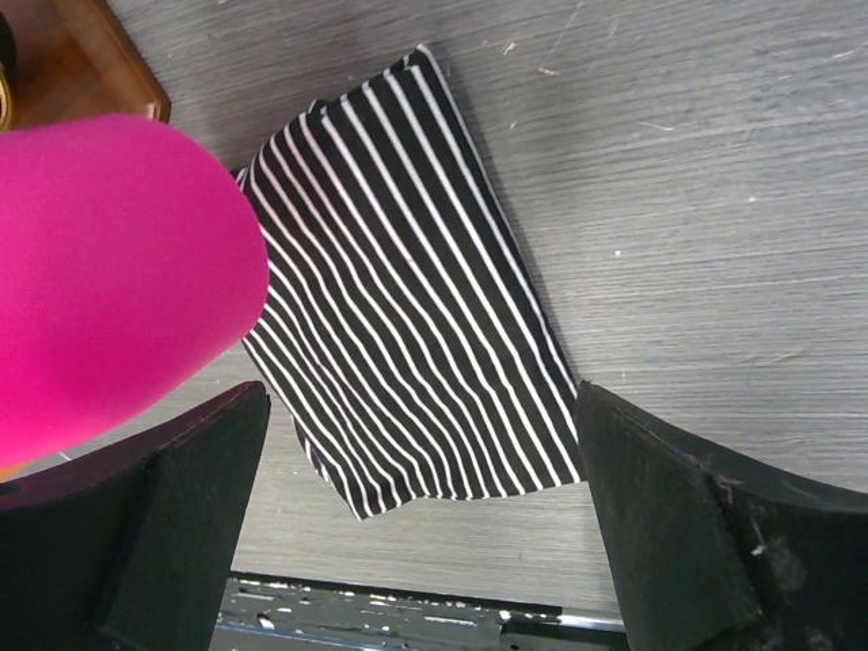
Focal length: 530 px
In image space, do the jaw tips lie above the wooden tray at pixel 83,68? Nope.
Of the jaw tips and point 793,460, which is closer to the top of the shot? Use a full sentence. The jaw tips are nearer the top of the shot than point 793,460.
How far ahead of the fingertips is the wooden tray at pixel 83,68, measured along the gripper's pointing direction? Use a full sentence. Only counting the approach direction, the wooden tray at pixel 83,68 is forward of the fingertip plane by 170 mm.
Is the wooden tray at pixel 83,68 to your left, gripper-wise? Yep
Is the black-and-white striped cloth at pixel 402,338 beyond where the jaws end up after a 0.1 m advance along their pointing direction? Nope
